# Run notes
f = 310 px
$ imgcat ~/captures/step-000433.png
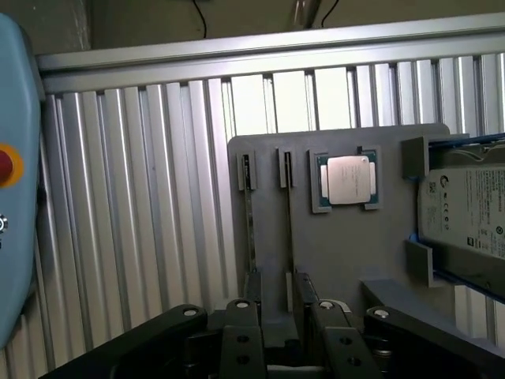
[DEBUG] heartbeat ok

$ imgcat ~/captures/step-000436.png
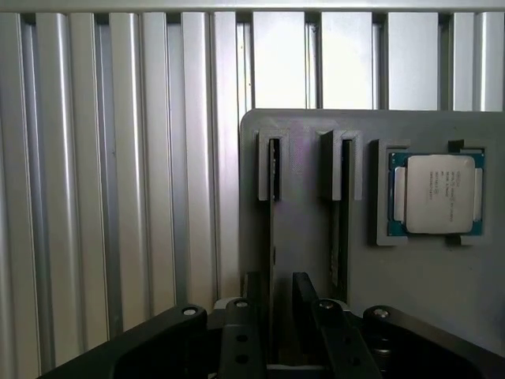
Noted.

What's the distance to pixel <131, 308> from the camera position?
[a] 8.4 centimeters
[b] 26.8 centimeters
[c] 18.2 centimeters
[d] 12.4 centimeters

[c] 18.2 centimeters

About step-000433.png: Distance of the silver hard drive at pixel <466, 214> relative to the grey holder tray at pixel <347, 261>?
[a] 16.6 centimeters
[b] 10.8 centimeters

[b] 10.8 centimeters

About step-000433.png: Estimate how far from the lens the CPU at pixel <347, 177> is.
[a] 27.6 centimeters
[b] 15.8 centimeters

[a] 27.6 centimeters

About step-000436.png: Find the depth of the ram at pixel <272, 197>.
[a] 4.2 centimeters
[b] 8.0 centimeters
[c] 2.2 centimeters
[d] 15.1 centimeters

[d] 15.1 centimeters

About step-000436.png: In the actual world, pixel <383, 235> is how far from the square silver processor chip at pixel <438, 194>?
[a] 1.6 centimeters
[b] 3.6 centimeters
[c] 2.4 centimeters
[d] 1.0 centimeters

[b] 3.6 centimeters

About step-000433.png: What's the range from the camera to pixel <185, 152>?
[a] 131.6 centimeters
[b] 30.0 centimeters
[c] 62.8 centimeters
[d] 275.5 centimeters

[b] 30.0 centimeters

